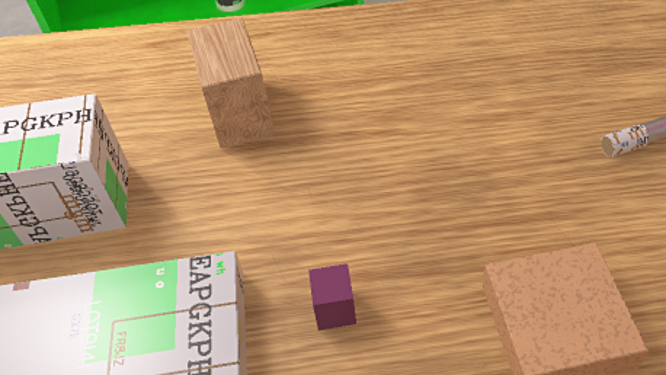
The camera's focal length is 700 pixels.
1. camera to the box at [2, 178] distance pls
47.8 centimetres
2. Guess how far the block at [231, 82] is from the lens.
53.1 centimetres
3. Looking at this photo, what's the depth of the spot at pixel [87, 320]?
45.6 centimetres
4. distance from camera to the spot at pixel [50, 130]?
49.8 centimetres
5. The spot at pixel [271, 227]: more than 100 centimetres from the lens or not? True or false?
False
